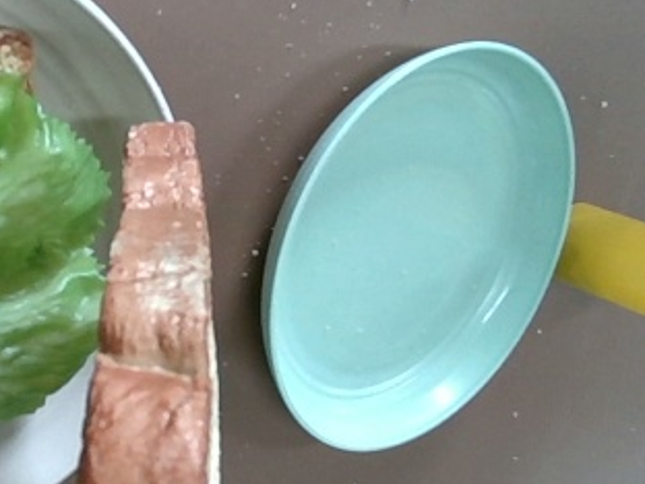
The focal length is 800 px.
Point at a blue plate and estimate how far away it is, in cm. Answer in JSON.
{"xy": [424, 216], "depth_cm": 39.2}
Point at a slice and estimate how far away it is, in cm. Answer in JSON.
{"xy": [149, 478], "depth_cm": 9.9}
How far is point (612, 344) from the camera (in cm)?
57.5
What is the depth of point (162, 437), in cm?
10.1
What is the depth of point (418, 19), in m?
0.344
